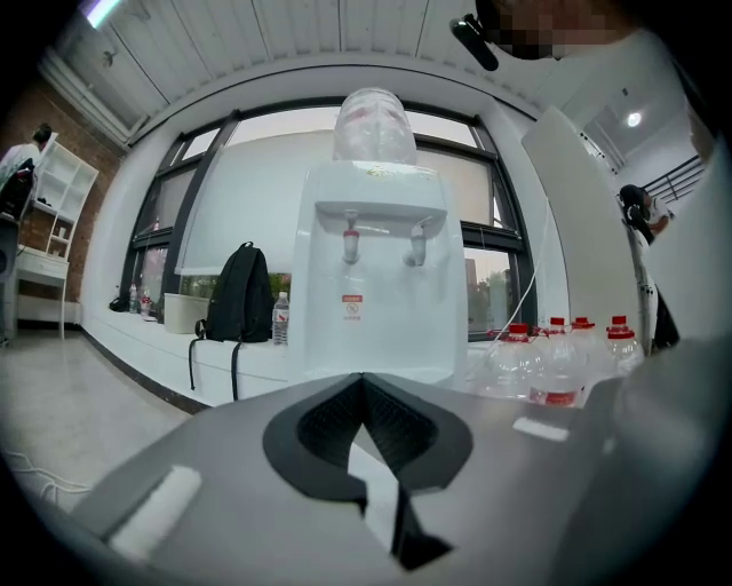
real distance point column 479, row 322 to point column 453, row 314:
115.8 cm
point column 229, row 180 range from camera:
104.8 cm
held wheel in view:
no
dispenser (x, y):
column 378, row 285
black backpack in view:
yes
